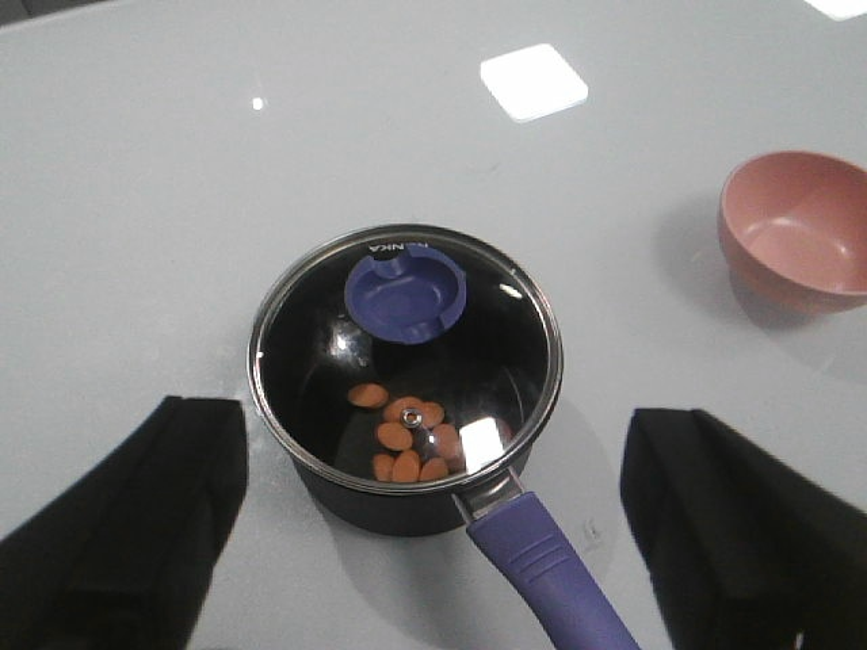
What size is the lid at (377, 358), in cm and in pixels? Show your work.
True span ≈ 17.3 cm
Edges: (249, 358), (561, 358)
Span in the image = 561 - 249 = 312 px
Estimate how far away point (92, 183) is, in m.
0.57
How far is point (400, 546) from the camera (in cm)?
39.6
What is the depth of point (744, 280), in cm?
50.9
